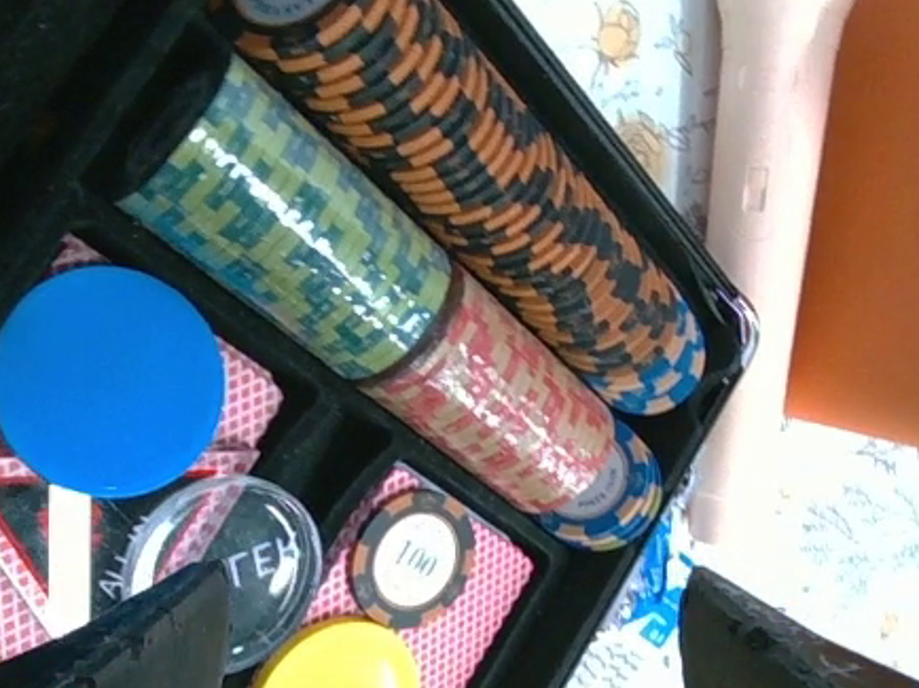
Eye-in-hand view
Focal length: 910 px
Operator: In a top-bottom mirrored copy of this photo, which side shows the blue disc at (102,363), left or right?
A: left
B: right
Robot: A
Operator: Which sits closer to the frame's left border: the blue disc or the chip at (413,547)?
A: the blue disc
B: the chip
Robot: A
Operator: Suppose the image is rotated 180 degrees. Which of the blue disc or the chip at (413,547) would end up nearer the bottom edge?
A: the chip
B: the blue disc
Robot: B
